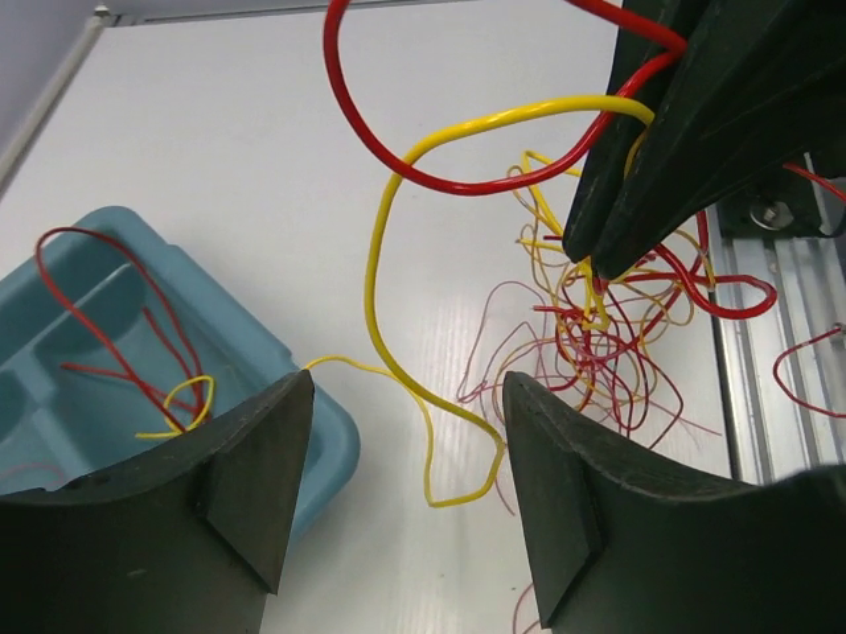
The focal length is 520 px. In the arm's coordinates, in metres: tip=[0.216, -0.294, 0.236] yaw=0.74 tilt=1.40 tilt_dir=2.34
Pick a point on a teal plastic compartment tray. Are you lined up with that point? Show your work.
Teal plastic compartment tray: at (69, 423)
Where the gripper would land if lowered straight down: (476, 511)
Gap right in the image ≈ -0.266 m
Gap up in the image ≈ 0.052 m
Image right, in the arm's axes = (cos(yaw), sin(yaw)) = (cos(0.74), sin(0.74)) = (0.738, 0.674)
Image up, in the arm's axes = (-sin(yaw), cos(yaw)) = (-0.674, 0.738)
Move = gap right × image right + gap up × image up = -0.266 × (0.738, 0.674) + 0.052 × (-0.674, 0.738) = (-0.231, -0.141) m
Goal = tip + move = (0.216, -0.294) + (-0.231, -0.141) = (-0.015, -0.435) m
Distance to move = √((-0.231)² + (-0.141)²) = 0.271 m
Lined up (within 0.02 m)? 0.271 ≥ 0.02, so no
